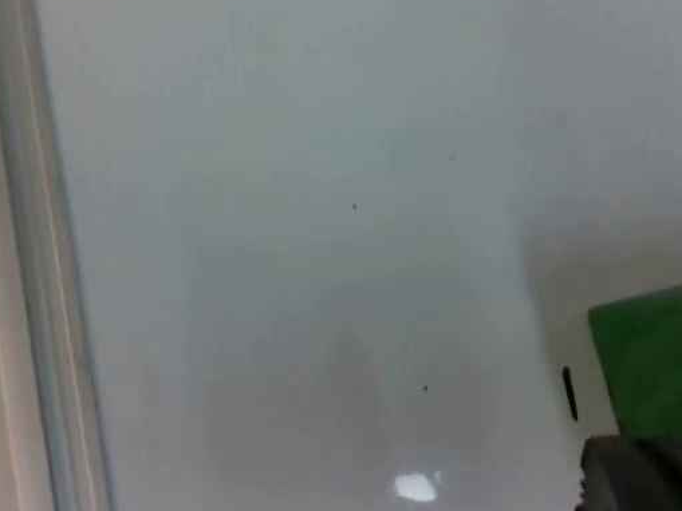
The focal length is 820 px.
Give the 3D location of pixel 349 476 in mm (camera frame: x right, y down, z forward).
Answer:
(2, 50, 186)

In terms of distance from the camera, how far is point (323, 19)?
0.681ft

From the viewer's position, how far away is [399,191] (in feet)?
0.668

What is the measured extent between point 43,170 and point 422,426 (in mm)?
104

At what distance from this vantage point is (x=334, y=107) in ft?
0.668

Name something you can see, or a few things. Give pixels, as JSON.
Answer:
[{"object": "green cube", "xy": [671, 361]}]

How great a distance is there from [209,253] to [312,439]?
0.049 m

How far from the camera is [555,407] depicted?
203 mm

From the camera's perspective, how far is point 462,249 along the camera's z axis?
0.205 m

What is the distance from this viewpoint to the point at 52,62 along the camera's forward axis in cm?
18.8

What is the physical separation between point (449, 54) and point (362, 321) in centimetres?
7.4

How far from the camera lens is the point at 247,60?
0.200 meters

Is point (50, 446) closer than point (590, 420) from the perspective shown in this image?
Yes

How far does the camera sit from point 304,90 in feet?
0.664

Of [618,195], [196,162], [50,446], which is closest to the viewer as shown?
[50,446]

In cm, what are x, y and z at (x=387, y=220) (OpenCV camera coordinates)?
(1.1, -0.9, 20.1)

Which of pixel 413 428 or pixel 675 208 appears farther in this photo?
pixel 675 208

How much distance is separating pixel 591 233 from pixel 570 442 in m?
0.053
